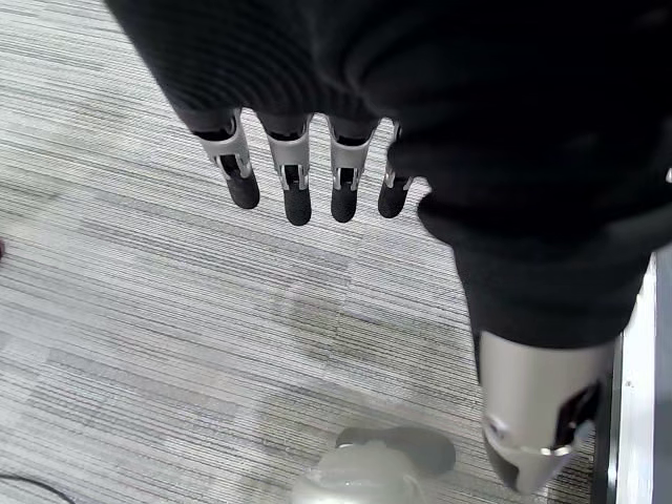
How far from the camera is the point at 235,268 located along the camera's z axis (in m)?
0.578

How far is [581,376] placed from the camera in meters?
0.069

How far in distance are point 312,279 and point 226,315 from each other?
0.156 metres

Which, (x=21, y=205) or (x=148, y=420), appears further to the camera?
(x=21, y=205)

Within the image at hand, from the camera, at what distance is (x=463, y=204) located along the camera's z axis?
63 mm

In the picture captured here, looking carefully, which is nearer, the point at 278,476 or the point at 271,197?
the point at 278,476

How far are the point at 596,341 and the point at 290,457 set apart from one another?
52.3 cm

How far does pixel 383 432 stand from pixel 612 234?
52.2 cm

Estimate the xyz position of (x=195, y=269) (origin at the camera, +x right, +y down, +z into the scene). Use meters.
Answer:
(-0.258, -0.003, 0.576)

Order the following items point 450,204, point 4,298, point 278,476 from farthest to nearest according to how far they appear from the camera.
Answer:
point 4,298, point 278,476, point 450,204

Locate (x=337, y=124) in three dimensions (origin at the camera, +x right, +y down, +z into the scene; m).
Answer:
(-0.002, -0.056, 0.126)

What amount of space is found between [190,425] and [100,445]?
0.133 m

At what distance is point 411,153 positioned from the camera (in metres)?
0.065

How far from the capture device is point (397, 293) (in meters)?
0.573

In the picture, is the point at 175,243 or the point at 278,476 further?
the point at 175,243

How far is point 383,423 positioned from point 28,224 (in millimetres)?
716

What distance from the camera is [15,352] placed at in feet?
1.734

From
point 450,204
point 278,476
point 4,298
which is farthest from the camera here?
point 4,298

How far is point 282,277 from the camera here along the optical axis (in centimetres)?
57.5

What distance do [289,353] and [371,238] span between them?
0.248 meters

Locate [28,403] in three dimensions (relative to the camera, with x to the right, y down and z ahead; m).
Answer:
(-0.487, 0.206, 0.506)

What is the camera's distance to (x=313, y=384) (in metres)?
0.526

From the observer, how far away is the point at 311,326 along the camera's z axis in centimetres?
55.3
